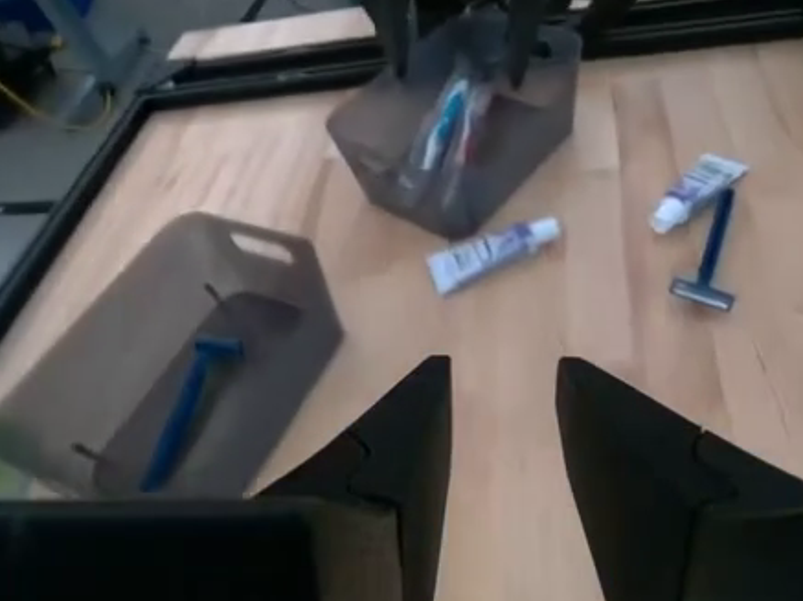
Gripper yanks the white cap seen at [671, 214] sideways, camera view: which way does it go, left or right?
left

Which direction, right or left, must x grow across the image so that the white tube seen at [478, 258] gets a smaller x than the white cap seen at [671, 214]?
right

